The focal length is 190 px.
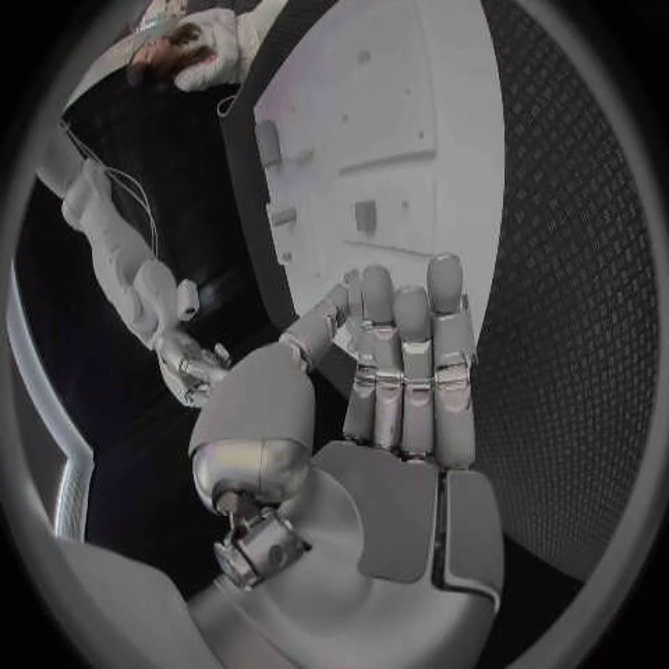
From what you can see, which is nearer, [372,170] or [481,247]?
[481,247]

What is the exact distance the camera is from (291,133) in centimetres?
19.2

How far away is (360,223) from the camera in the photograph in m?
0.164

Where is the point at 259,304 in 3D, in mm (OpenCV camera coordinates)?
(-553, -167, 1247)

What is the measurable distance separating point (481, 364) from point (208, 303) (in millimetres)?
1425

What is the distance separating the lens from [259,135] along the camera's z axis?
0.690ft

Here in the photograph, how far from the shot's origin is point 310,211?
0.244 m

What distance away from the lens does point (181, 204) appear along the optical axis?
2.301ft

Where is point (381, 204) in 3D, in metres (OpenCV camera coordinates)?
(0.038, -0.096, 0.157)

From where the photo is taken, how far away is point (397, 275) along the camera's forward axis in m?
0.188

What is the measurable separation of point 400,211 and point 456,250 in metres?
0.054

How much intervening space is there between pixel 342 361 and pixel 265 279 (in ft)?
1.216

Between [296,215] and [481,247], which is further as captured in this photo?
[296,215]

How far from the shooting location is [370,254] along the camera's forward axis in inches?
8.05

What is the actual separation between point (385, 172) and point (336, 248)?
0.360 ft

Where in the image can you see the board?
[418, 98]

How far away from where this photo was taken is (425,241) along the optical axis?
5.58 inches
